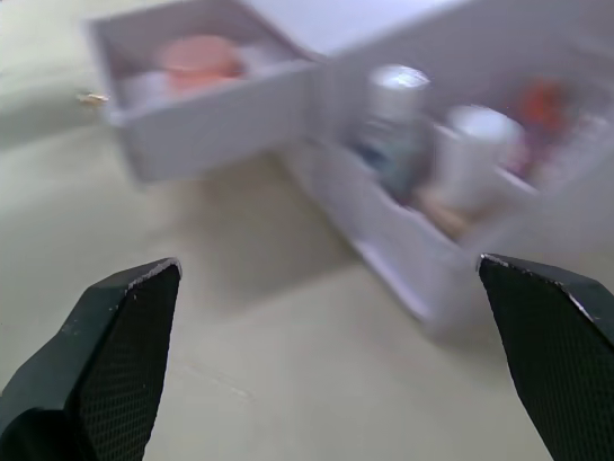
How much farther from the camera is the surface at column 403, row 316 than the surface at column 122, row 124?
about 45 mm
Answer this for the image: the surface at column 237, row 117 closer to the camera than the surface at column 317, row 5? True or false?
true
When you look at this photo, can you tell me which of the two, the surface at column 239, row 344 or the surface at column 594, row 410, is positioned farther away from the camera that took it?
the surface at column 239, row 344
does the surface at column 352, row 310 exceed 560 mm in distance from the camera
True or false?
false
